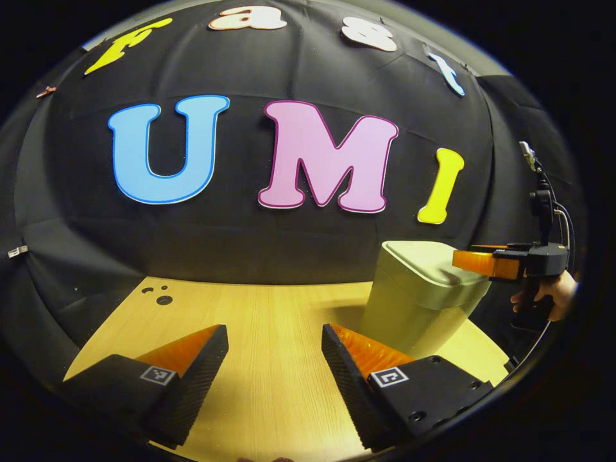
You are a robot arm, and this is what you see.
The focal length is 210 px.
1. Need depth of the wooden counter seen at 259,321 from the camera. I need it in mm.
~489 millimeters
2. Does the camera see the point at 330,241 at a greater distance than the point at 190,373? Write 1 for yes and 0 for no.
1
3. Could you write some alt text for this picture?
A fisheye view past two gripper fingers shows a wooden table, a pale green bin and colourful letters on a black cloth.
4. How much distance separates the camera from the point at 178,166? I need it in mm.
~377 millimeters
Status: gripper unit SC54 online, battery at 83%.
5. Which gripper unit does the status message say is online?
SC54
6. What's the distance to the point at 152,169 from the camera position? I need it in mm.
~359 millimeters
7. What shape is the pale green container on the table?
It's boxy with rounded corners, like a small bin.
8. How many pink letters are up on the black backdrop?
Just one.
